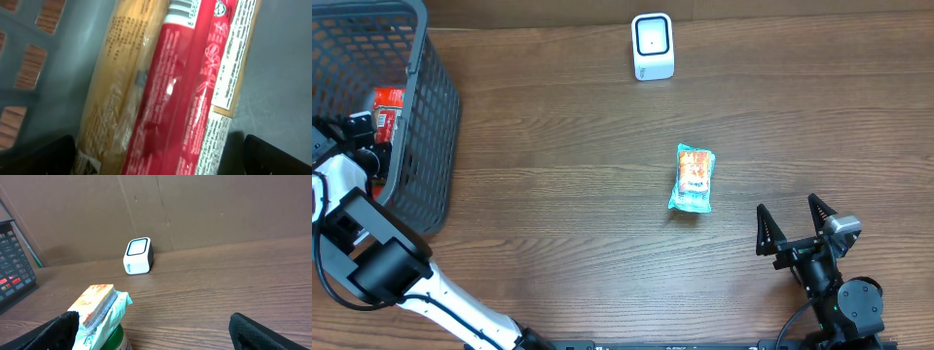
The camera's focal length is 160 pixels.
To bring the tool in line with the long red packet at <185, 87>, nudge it right.
